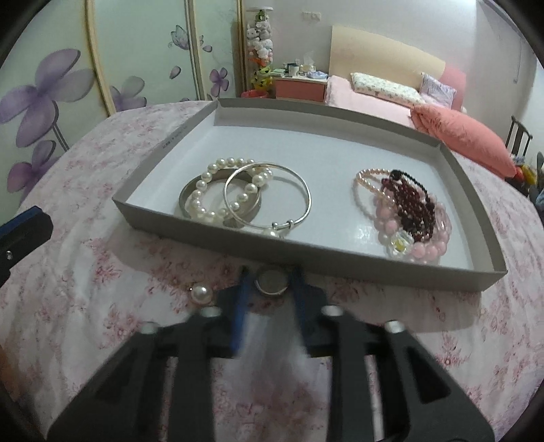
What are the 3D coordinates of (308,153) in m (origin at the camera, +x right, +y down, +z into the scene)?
(0.040, -0.074, 0.215)

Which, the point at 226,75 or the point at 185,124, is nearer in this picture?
the point at 185,124

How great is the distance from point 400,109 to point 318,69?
0.955 m

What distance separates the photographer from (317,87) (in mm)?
1517

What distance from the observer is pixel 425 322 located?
0.102m

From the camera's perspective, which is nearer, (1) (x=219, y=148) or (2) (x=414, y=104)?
(1) (x=219, y=148)

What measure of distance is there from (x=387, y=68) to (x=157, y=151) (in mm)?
2184

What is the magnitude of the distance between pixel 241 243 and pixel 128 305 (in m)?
0.094

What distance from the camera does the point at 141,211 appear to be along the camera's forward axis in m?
0.124

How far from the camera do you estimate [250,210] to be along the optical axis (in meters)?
0.154

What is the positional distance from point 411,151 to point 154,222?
30.3 centimetres

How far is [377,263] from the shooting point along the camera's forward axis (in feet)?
0.334

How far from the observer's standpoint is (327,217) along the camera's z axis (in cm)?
16.0

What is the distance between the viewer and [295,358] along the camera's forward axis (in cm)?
9.8

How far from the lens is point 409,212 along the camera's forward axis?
0.144m

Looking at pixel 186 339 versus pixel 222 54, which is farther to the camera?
pixel 222 54

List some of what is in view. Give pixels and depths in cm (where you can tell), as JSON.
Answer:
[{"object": "silver ring", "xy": [271, 284]}, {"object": "pearl bracelet", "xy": [217, 190]}, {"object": "grey tray", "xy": [340, 258], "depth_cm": 10.6}, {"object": "loose pearl", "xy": [200, 294], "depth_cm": 11.3}]

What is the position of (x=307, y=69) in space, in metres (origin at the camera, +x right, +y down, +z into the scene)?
(0.340, -1.437, 1.562)
